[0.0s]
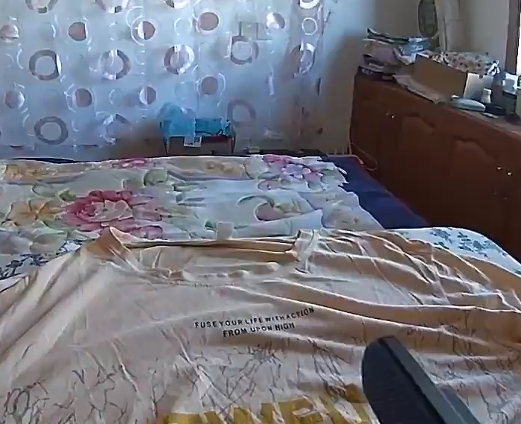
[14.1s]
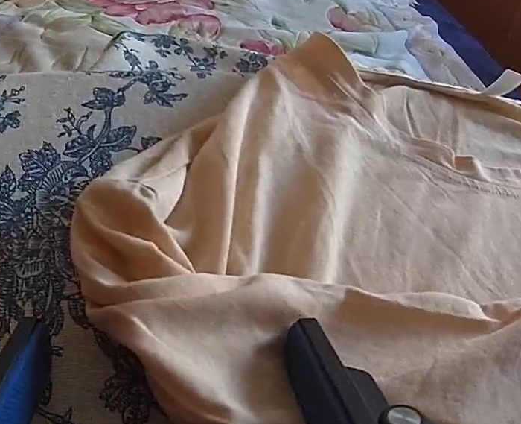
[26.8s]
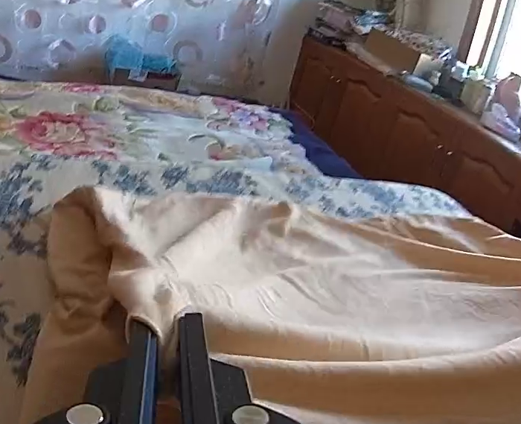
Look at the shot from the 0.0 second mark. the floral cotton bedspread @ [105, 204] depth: 116.4 cm
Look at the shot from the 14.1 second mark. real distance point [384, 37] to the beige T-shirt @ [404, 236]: 84.7 cm
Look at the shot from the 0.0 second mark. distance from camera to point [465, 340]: 36.3 cm
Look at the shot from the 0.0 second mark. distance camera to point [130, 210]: 114.8 cm
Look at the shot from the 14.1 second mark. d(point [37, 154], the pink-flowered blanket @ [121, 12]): 67.4 cm
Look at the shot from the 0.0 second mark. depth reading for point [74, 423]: 25.1 cm
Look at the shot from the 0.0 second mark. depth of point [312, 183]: 145.5 cm
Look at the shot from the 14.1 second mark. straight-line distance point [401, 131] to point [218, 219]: 11.2 cm
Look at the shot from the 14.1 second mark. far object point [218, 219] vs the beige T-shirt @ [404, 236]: the beige T-shirt @ [404, 236]
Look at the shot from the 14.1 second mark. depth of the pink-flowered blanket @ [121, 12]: 72.2 cm
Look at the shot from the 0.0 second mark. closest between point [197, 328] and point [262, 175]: point [197, 328]
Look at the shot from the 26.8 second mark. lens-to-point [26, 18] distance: 167.7 cm
